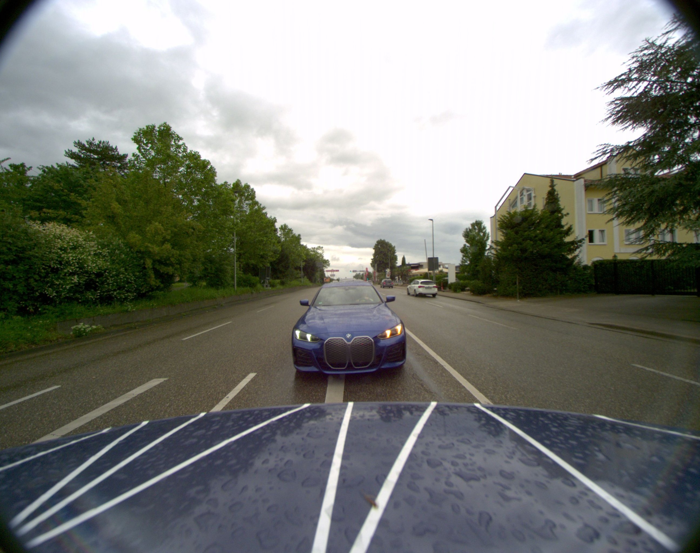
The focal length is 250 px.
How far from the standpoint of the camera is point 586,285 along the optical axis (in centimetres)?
1547

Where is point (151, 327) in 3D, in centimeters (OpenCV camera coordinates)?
(-829, 200, 1017)

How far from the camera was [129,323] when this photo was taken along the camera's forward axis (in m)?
9.73

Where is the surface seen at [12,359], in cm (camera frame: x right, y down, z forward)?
(-828, 196, 601)

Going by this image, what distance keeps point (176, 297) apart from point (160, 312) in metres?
3.03

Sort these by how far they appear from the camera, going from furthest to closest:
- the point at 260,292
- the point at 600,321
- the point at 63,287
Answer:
the point at 260,292 > the point at 600,321 > the point at 63,287

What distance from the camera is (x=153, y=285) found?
10767mm

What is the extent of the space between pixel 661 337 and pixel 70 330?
55.7 ft

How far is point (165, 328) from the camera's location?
9.92 meters

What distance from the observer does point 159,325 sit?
10.6 meters

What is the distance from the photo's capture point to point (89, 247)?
898 cm

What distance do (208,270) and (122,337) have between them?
9.83 m

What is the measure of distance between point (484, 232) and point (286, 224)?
35332 mm

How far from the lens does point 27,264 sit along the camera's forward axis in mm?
7391

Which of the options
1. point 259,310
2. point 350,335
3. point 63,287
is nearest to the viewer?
point 350,335

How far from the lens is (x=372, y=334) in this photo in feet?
12.0

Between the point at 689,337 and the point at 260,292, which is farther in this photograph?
the point at 260,292

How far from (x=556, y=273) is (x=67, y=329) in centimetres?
2350

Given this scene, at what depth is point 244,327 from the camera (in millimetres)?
9187

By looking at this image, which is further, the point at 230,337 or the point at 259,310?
the point at 259,310

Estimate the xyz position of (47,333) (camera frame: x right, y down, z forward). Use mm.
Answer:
(-8869, 1570, 7178)

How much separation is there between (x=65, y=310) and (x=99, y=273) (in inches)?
62.5
